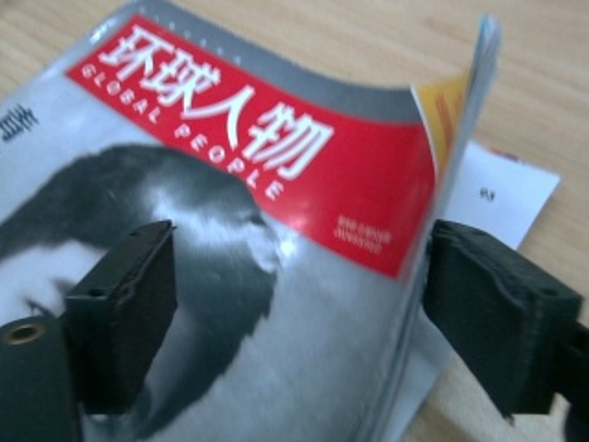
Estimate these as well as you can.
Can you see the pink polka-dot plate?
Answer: no
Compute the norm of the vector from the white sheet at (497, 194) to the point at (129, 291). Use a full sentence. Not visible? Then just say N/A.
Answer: The segment joining the white sheet at (497, 194) and the point at (129, 291) has a length of 12.4 cm.
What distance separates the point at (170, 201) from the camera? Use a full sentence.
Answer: The picture puts the point at (170, 201) at a depth of 14.7 cm.
